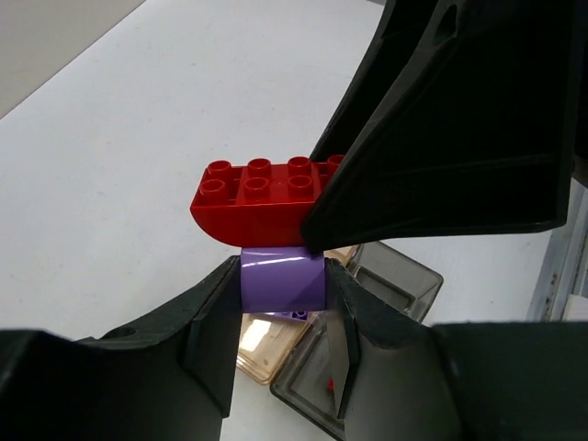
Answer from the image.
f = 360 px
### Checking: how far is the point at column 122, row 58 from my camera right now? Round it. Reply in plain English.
In this image, the depth of the point at column 122, row 58 is roughly 54 cm.

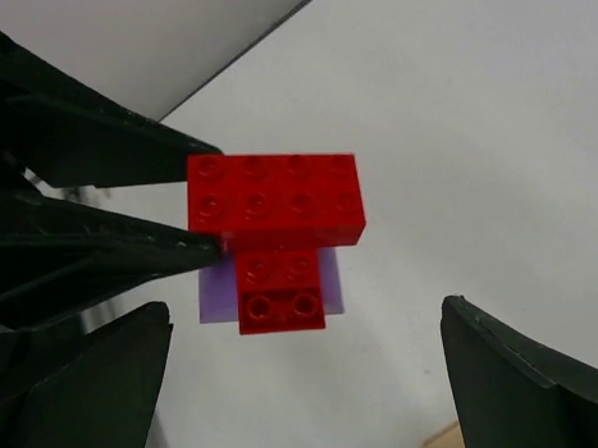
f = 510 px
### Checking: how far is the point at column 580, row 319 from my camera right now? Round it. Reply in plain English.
In this image, the depth of the point at column 580, row 319 is roughly 33 cm.

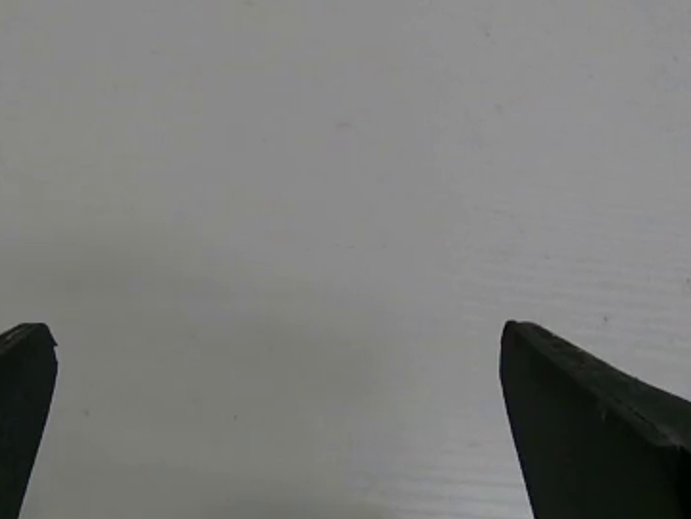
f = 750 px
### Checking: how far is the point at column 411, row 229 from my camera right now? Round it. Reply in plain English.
In this image, the depth of the point at column 411, row 229 is roughly 26 cm.

